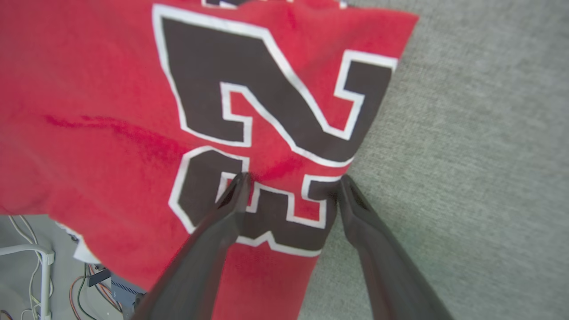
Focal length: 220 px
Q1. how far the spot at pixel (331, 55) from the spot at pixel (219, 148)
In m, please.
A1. Approx. 0.064 meters.

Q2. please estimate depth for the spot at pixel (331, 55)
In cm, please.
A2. Approx. 7.7 centimeters.

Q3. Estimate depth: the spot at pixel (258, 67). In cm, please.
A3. Approx. 8.4 centimeters.

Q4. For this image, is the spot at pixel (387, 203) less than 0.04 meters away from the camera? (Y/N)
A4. N.

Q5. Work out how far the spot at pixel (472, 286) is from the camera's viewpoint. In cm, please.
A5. Approx. 9.4 centimeters.

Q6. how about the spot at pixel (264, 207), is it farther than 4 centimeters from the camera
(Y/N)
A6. Y.

